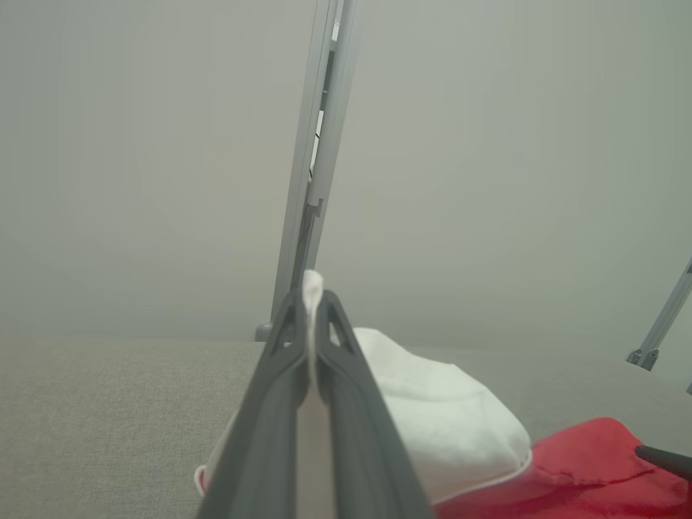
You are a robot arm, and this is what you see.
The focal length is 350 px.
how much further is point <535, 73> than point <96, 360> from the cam I'd say 32.1 centimetres.
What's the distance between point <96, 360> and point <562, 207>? I'd say 86.3 centimetres.
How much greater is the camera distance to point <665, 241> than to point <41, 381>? By about 60.8 centimetres.
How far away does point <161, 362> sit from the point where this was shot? 35.5 centimetres.
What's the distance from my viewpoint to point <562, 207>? I'd estimate 78.2 centimetres.
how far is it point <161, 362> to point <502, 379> Best guess: 39.7 centimetres.
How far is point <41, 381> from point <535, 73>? About 84.2 centimetres, straight-line.
